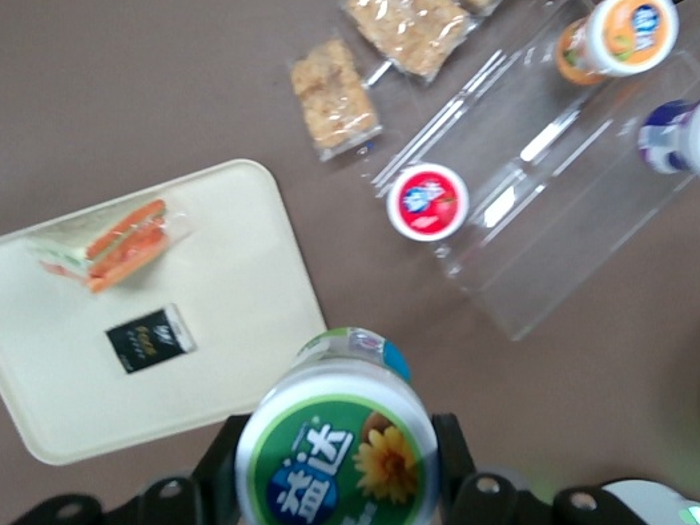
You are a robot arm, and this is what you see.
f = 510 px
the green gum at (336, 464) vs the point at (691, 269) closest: green gum at (336, 464)
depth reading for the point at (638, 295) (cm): 52.6
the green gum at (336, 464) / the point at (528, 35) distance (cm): 47.7
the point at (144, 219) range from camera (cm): 52.1
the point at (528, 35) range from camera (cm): 48.2
